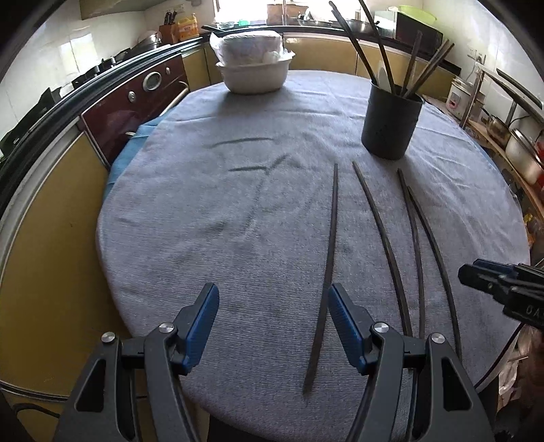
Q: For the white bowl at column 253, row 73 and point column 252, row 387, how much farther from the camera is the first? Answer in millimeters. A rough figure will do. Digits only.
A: 222
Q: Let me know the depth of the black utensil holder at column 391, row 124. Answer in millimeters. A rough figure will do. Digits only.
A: 214
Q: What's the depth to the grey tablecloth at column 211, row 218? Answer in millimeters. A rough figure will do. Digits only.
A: 215
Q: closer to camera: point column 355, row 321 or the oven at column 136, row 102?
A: point column 355, row 321
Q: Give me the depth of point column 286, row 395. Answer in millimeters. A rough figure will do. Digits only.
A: 123
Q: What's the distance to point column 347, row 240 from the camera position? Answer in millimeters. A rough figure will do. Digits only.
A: 192
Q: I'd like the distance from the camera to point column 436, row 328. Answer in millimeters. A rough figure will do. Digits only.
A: 135
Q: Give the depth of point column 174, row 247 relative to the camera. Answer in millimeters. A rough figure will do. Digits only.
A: 197
